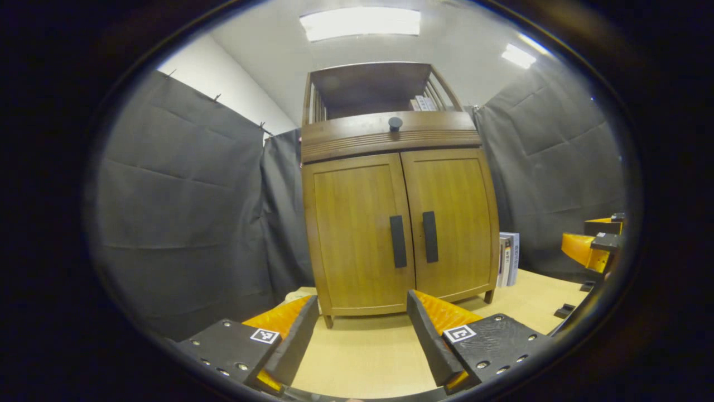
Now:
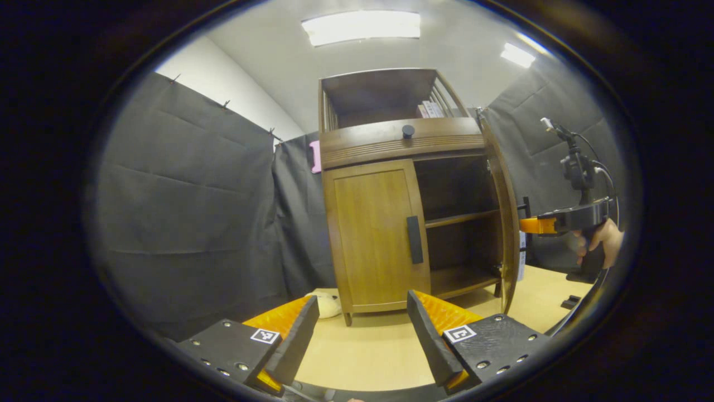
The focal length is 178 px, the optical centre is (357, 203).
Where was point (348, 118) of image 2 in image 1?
[338, 111]
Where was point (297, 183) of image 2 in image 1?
[284, 179]
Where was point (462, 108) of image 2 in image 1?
[458, 104]
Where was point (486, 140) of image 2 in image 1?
[480, 137]
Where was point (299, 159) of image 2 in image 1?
[288, 154]
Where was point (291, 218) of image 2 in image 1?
[277, 214]
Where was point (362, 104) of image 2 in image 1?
[352, 98]
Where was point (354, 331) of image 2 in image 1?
[335, 335]
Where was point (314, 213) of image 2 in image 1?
[301, 209]
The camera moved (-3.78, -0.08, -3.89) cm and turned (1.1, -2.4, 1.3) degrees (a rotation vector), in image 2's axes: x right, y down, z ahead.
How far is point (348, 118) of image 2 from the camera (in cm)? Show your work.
Same point in image 1: (338, 111)
Lens distortion: too large to triangulate
Estimated depth ≈ 107.3 cm
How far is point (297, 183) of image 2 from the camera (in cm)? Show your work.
Same point in image 1: (284, 179)
Lens distortion: small
Corrected for the turn = (284, 179) rotated by (-1.1, 2.4, -1.3) degrees = (292, 184)
Parallax in x = 292 - 297 = -5 px, too small to triangulate
Estimated depth ≈ 155.6 cm
